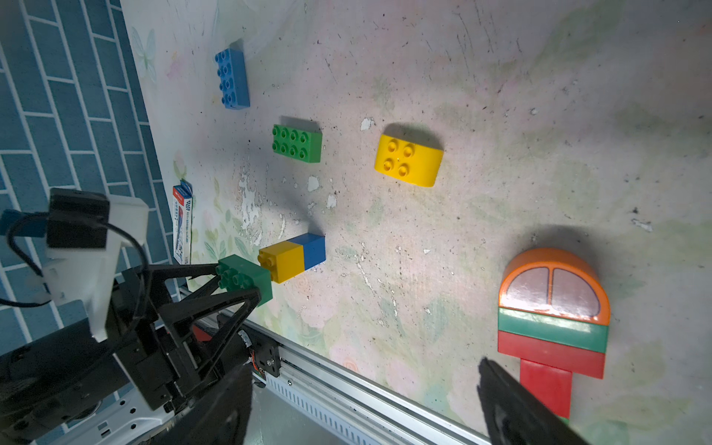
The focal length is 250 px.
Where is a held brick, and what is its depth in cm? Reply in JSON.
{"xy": [245, 279], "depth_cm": 23.7}
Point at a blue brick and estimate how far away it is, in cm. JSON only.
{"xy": [231, 79], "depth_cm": 34.2}
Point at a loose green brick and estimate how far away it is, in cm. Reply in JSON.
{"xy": [296, 143], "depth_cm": 29.5}
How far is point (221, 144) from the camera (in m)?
0.425
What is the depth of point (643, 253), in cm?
16.5
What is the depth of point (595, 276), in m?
0.165
